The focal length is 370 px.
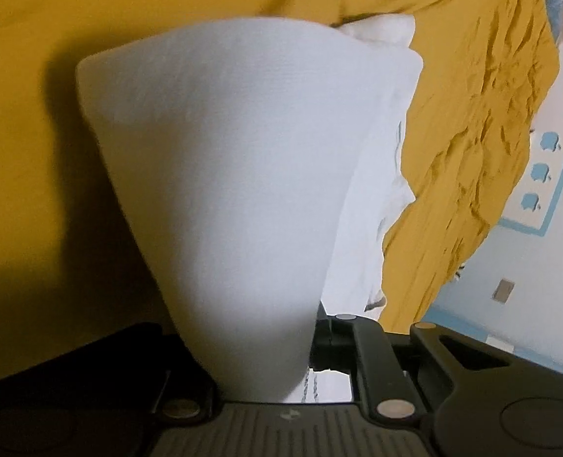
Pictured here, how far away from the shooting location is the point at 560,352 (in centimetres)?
173.7

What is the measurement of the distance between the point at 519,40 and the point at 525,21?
70mm

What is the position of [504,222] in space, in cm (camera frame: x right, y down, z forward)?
(119.1, -2.3, 171.1)

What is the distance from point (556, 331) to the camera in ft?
5.659

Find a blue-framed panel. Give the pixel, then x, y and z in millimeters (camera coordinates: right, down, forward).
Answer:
(548,143), at (1290, -395, 1401)

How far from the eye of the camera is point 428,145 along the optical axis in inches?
17.37

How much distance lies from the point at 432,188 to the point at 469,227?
0.858 meters

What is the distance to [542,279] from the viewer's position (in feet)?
5.585

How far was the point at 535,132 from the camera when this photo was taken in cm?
141.2

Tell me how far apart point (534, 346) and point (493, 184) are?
4.626 feet

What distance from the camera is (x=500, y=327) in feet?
6.501

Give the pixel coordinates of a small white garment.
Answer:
(249, 182)

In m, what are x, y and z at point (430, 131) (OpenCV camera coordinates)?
(0.189, -0.121, 0.427)

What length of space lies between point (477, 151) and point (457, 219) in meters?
0.214

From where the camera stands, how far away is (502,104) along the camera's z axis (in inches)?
40.40

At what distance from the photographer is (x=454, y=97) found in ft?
1.612

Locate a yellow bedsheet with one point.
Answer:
[43,11]
